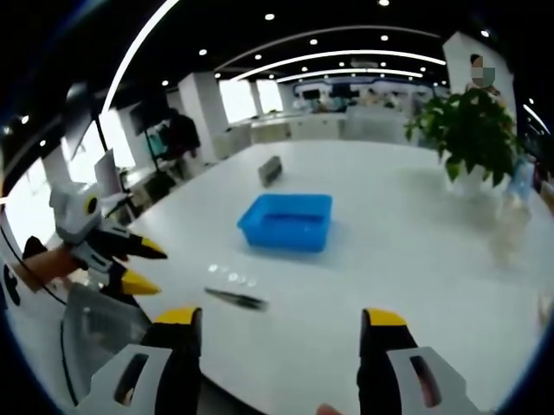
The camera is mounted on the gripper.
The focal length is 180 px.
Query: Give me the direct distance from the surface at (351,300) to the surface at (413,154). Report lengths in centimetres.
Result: ~80.9 centimetres
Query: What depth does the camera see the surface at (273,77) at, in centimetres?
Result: 472.0 centimetres from the camera.
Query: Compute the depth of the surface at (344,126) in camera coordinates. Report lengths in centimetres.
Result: Somewhere near 244.2 centimetres.
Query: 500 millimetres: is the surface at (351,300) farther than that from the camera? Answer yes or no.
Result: No.
